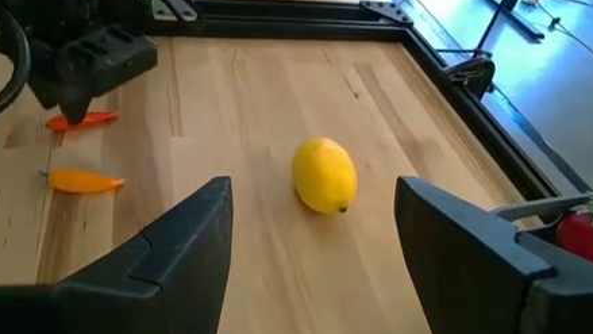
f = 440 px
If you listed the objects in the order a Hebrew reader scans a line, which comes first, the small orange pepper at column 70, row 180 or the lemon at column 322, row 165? the lemon
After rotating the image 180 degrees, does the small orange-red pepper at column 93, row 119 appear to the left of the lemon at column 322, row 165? no
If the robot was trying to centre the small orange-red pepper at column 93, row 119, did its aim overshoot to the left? no
